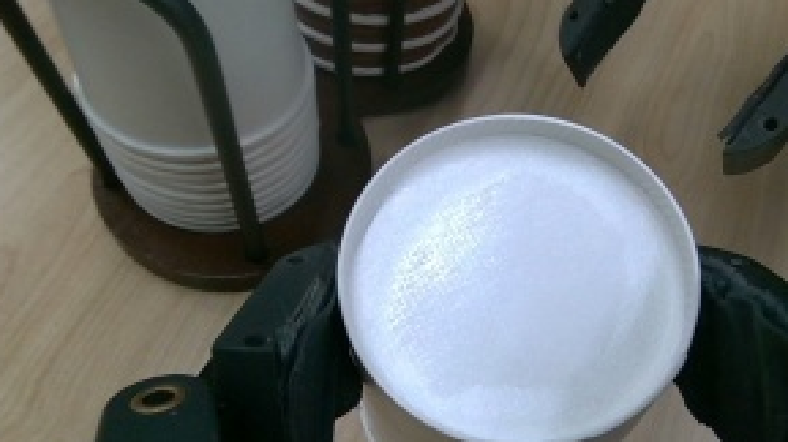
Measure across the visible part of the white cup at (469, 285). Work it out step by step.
Actual size ~ 5.1 cm
Endpoints: (358, 203), (641, 411)
Size in the image = sqrt((641 - 358)**2 + (411 - 203)**2) = 351 px
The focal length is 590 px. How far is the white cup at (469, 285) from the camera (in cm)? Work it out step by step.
Distance from the camera = focal length * actual size / size in the image = 590 * 5.1 / 351 = 8.6 cm
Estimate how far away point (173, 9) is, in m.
0.12
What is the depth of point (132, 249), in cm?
21.5
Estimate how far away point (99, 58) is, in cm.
15.9
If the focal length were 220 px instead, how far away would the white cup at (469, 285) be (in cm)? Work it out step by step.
Distance from the camera = focal length * actual size / size in the image = 220 * 5.1 / 351 = 3.2 cm
